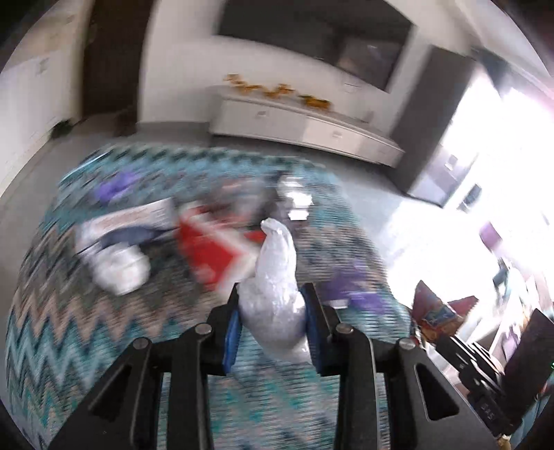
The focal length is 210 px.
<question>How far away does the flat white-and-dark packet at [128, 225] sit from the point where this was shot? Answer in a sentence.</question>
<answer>I'd estimate 20.6 cm.</answer>
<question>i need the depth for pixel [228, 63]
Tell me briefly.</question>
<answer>Roughly 110.7 cm from the viewpoint.</answer>
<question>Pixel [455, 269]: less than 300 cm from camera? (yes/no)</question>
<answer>Yes.</answer>
